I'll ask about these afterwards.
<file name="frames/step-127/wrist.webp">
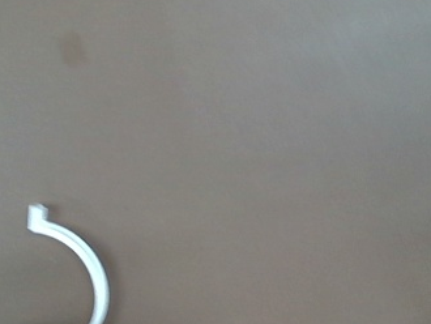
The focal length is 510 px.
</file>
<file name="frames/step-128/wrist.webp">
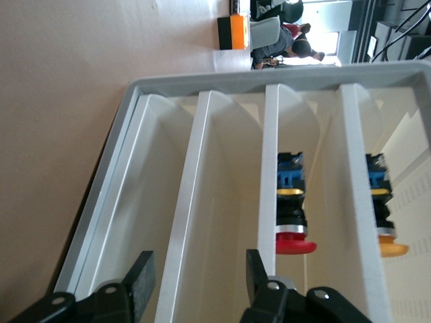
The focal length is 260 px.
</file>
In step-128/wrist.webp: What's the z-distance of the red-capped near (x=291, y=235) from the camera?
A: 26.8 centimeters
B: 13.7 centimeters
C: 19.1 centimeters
C

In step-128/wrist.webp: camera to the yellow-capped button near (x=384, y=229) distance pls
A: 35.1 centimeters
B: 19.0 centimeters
B

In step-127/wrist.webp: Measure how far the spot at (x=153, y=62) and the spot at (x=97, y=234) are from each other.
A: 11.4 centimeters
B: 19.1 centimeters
B

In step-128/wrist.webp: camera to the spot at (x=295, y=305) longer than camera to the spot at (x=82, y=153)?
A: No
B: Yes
A

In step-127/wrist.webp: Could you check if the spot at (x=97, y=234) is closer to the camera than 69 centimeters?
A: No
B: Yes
B

